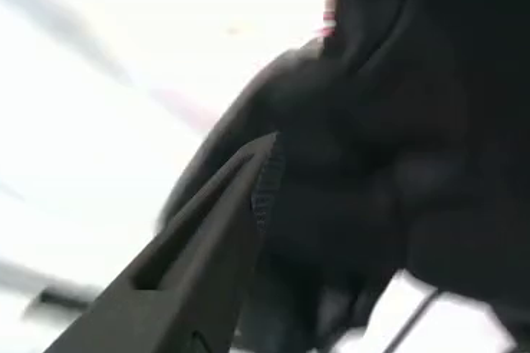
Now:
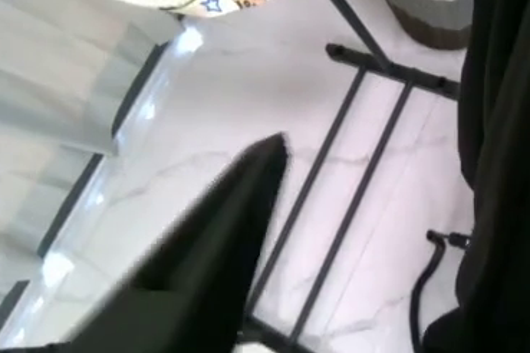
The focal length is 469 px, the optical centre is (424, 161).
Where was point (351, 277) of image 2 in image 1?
[429, 342]
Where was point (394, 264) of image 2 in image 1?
[473, 341]
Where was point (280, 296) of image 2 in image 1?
[360, 341]
